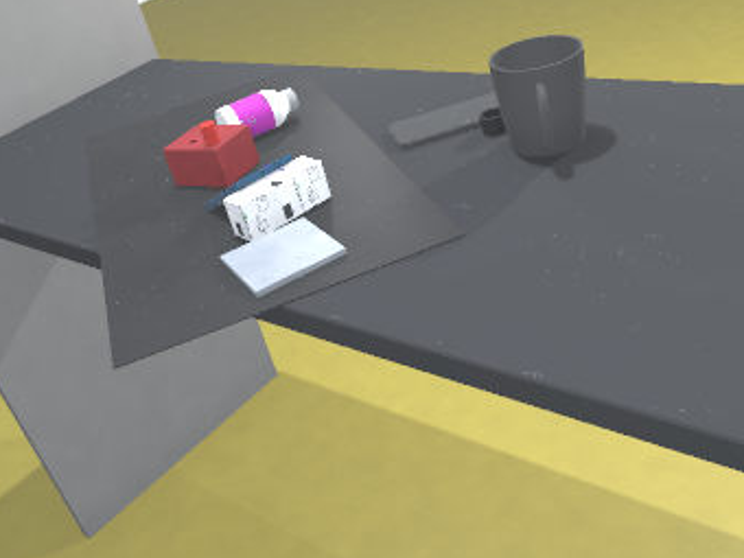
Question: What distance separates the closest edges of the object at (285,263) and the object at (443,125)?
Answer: 0.175 m

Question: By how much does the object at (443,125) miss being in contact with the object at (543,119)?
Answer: 0.047 m

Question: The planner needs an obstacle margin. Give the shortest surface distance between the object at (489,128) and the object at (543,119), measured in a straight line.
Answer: 0.017 m

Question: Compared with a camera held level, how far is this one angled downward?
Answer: 31 deg

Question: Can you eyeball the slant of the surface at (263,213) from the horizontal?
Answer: 90 deg

